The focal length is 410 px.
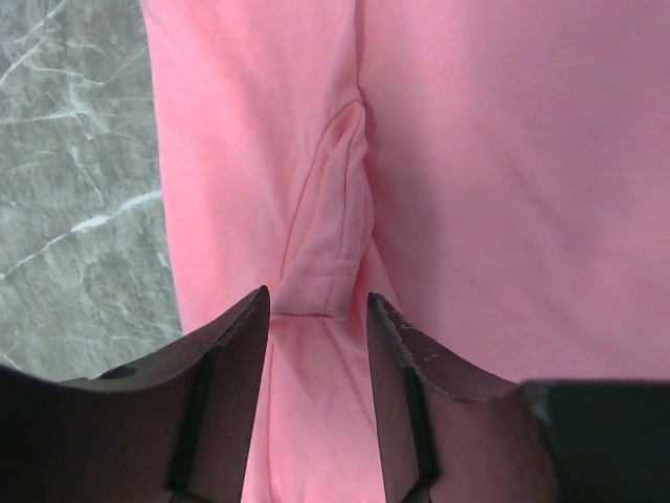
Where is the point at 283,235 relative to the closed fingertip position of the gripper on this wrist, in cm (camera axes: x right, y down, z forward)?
(-1.6, -2.6, 3.1)

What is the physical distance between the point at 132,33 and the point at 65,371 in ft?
0.68

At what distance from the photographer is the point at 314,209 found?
6.47 inches

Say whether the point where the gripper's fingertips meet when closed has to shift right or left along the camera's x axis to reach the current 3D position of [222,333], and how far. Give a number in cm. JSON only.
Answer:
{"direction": "left", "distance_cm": 2.2}

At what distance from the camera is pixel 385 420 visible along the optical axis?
94mm

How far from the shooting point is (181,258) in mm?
202

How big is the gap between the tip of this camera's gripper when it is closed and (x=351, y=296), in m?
0.02

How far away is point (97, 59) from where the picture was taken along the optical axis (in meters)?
0.21

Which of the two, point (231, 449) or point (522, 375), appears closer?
point (231, 449)

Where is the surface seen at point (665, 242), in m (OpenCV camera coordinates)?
(0.106, -0.004, 0.130)

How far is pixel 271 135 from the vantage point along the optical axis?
17.5 centimetres

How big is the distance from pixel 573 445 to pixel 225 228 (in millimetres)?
178

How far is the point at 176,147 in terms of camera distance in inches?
7.51

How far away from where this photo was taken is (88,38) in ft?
0.68

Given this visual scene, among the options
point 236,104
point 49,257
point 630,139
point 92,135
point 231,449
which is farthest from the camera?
point 49,257

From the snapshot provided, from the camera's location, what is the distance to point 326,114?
0.16m

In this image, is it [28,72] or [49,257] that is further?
[49,257]

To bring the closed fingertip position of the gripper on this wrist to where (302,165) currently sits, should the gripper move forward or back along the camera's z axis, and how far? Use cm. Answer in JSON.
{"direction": "forward", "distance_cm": 2.2}

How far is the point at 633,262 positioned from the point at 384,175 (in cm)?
9.0

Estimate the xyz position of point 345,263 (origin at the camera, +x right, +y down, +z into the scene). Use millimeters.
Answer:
(5, 3, 153)

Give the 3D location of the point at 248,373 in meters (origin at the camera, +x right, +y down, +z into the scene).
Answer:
(-0.023, 0.033, 0.113)

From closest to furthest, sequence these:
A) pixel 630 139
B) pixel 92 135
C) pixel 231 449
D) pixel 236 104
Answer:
pixel 231 449 → pixel 630 139 → pixel 236 104 → pixel 92 135

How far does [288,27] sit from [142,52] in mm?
81

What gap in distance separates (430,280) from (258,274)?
7.9 centimetres

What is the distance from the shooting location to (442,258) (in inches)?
6.20

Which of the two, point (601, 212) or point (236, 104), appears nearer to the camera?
point (601, 212)

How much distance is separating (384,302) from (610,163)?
8.6cm
